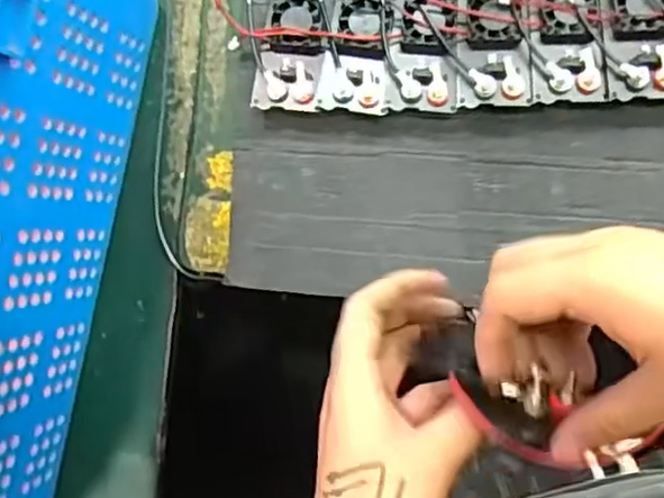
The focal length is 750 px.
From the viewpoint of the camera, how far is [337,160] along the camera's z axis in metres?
0.57

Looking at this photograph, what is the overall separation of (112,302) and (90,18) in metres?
0.23

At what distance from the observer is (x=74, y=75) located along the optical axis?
496 mm

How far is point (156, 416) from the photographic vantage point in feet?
2.01

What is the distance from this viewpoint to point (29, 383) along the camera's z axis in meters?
0.54

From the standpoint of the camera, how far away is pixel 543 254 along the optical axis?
0.32 m

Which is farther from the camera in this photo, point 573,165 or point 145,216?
point 145,216

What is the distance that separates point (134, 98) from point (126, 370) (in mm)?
219

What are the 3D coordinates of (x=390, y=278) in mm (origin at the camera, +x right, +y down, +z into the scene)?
(30, 15, 383)

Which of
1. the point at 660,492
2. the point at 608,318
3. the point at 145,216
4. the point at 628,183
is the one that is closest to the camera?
the point at 608,318

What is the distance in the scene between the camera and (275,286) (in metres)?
0.58

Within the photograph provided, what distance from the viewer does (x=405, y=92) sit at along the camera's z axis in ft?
1.78

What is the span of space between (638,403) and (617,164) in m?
0.29

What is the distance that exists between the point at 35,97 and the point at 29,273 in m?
0.12

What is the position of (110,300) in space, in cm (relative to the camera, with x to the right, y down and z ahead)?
(-18.0, 4.2, 61.4)

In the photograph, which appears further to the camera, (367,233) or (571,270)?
(367,233)

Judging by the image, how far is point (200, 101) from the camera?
0.59m

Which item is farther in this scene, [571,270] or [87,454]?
[87,454]

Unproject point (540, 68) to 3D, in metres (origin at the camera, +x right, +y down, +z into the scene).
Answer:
(0.148, -0.128, 0.522)

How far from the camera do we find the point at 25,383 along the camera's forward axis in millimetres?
529

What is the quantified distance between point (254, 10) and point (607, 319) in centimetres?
38.6

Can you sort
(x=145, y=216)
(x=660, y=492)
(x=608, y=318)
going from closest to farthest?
(x=608, y=318)
(x=660, y=492)
(x=145, y=216)

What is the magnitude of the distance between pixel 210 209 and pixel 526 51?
0.883 ft
